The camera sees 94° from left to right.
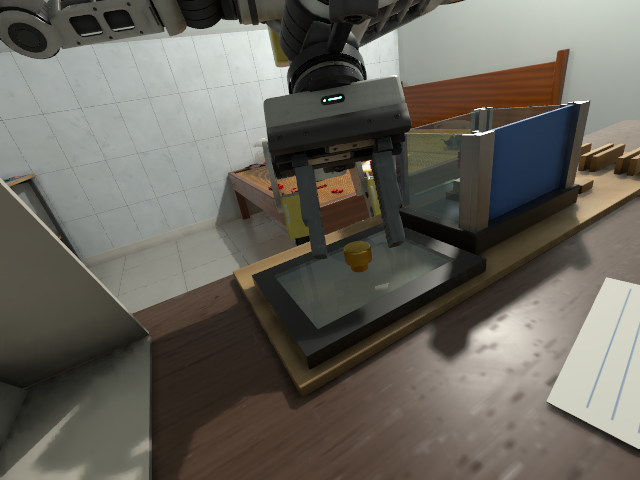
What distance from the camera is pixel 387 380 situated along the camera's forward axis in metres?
0.169

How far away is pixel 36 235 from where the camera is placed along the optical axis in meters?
0.136

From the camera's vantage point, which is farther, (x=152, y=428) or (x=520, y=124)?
(x=520, y=124)

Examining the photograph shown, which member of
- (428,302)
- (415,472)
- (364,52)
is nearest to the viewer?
(415,472)

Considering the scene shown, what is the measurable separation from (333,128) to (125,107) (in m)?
2.620

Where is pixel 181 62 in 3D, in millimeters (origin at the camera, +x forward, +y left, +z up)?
(2288, 1065, 1365)

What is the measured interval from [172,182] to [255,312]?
262.5 cm

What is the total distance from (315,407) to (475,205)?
0.189 meters

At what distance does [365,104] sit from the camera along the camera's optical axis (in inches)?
9.08

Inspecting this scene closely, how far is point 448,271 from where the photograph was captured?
22.0cm

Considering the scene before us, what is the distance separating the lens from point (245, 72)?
2.515 metres

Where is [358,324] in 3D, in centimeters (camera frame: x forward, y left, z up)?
(18.7, -2.4, -5.3)

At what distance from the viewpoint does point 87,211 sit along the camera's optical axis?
229.7cm

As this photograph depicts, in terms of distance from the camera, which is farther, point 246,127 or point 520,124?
point 246,127

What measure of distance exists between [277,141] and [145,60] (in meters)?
2.629

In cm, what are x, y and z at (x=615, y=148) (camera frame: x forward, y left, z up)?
(38.0, -37.8, 11.7)

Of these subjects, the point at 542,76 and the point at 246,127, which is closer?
the point at 542,76

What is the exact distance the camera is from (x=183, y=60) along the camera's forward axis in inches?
90.15

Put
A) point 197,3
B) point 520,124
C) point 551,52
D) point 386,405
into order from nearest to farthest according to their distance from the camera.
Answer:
1. point 386,405
2. point 520,124
3. point 197,3
4. point 551,52

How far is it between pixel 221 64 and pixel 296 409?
2829mm

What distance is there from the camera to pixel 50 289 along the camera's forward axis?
16.0 cm

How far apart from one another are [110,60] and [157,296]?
1.702 m

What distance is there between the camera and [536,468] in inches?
4.78
